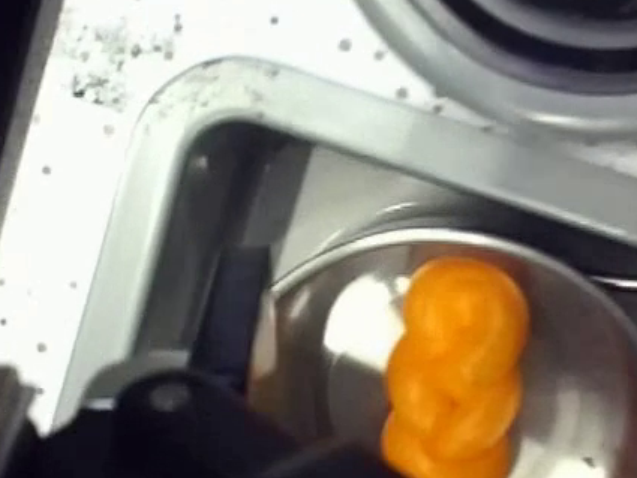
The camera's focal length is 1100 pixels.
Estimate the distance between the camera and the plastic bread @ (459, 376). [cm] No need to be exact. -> Approximately 28 centimetres.
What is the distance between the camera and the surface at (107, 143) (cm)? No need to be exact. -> Approximately 27 centimetres.
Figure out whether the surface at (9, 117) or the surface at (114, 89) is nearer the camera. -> The surface at (114, 89).
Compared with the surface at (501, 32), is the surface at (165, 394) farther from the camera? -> Nope.
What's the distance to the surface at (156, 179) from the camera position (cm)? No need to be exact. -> Approximately 27 centimetres.
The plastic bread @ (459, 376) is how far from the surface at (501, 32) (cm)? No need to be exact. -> Approximately 9 centimetres.
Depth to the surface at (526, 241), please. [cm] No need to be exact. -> Approximately 27 centimetres.
